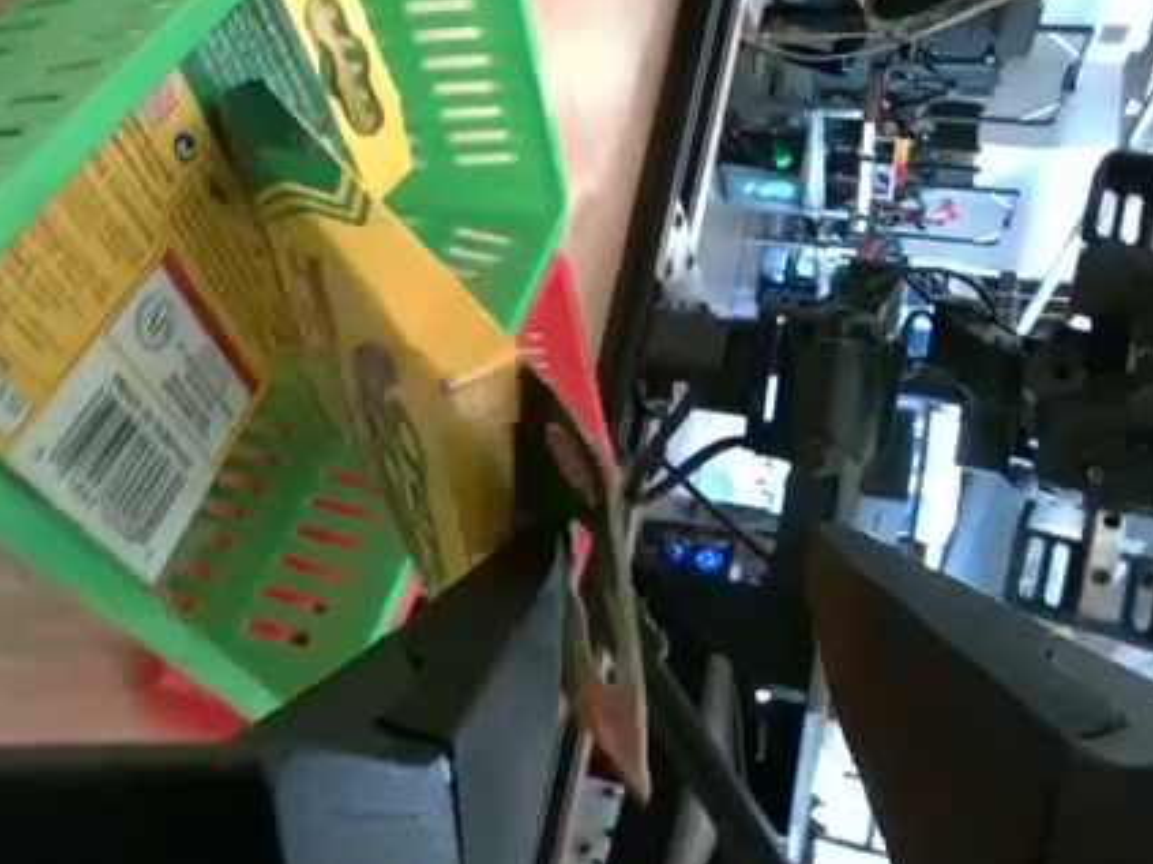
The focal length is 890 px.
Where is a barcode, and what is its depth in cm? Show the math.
Location: (115, 459)
Edges: (88, 506), (156, 428)
Size in pixels = √((156 − 88)² + (506 − 428)²) = 103 px
Actual size ≈ 1.7 cm
Depth = focal length × actual size ÷ size in pixels = 890 × 1.7 ÷ 103 = 14.7 cm
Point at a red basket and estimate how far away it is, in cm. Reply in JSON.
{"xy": [551, 339], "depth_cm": 27.0}
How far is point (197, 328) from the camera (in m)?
0.160
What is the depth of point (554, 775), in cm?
48.1
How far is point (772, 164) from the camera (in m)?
4.957
